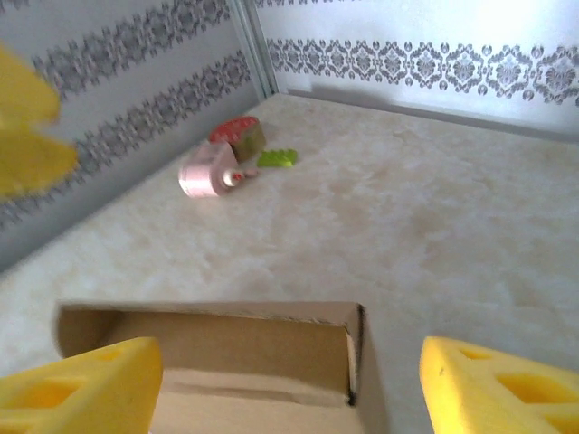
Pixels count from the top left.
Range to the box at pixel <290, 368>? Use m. 0.165
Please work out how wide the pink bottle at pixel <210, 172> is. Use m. 0.094
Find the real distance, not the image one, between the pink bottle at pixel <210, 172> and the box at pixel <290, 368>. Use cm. 40.2
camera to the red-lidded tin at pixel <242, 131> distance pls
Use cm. 61.9
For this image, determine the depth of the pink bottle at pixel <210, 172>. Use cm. 52.3
